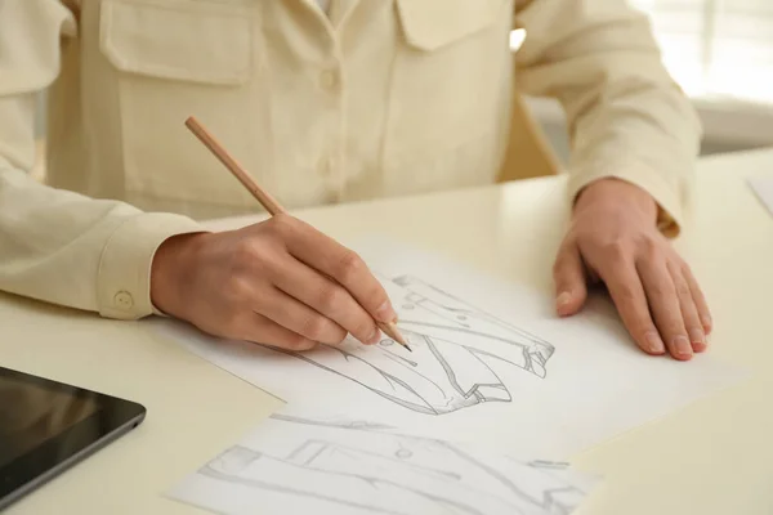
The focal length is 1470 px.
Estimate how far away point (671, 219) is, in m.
0.923
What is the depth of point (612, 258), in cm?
83.5
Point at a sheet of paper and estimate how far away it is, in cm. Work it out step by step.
Position in the image: (474, 363)
Endpoints: (155, 322), (737, 379)
Size in pixels = sqrt((737 - 155)^2 + (379 - 322)^2) = 585 px
Physical size ≈ 29.5 cm
Depth = focal length * physical size / size in pixels = 1470 * 29.5 / 585 = 74.1 cm
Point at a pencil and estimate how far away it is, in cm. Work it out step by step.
Position in the image: (266, 201)
Endpoints: (188, 119), (412, 350)
Size in pixels = sqrt((412 - 188)^2 + (350 - 119)^2) = 322 px
Physical size ≈ 17.6 cm
Depth = focal length * physical size / size in pixels = 1470 * 17.6 / 322 = 80.3 cm
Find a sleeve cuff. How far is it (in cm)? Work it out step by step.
Position in the image: (643, 182)
Endpoints: (575, 171), (683, 210)
Size in pixels = sqrt((683 - 575)^2 + (210 - 171)^2) = 115 px
Physical size ≈ 7.3 cm
Depth = focal length * physical size / size in pixels = 1470 * 7.3 / 115 = 93.3 cm
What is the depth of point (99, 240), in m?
0.798
